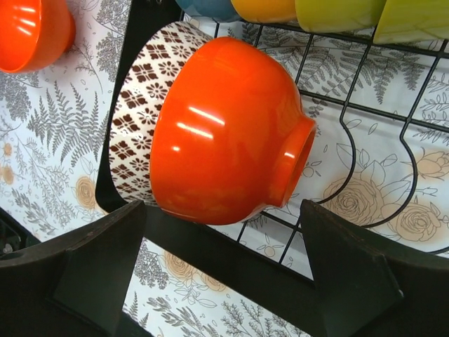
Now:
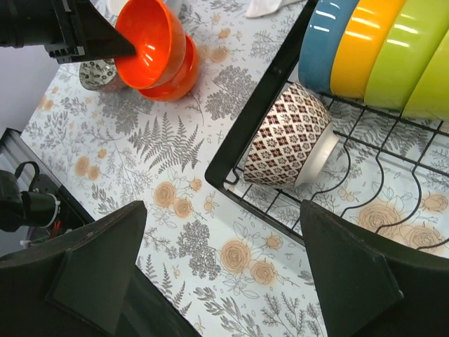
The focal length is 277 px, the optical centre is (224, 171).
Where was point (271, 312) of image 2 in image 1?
[233, 322]
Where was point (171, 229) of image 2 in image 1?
hidden
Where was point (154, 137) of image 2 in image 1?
[54, 119]
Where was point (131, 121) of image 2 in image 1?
[22, 101]
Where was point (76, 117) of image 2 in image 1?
out of view
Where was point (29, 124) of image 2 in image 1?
out of view
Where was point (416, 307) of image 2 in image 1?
on the gripper
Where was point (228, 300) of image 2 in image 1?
[184, 310]
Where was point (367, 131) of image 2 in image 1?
[322, 62]
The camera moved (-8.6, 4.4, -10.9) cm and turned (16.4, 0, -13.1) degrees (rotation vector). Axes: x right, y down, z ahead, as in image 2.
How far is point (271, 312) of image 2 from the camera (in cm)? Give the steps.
In image 1: (233, 322)
Lens distortion: small
Corrected for the turn = (233, 322) rotated by (-16.4, 0, 13.1) degrees = (182, 445)
Parallax in y = 445 - 312 = 133 px
Pixels from centre = 445 - 171 = 274 px
Depth = (focal length * move down - pixels from centre * move ahead) / parallax = (277 * 4.4 - 274 * (-10.9)) / 133 = (1218.8 - (-2986.6)) / 133 = 4205.4 / 133 = 31.6 cm
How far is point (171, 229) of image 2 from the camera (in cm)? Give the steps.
In image 1: hidden, so can't triangulate
Depth by eye ≈ 40.5 cm
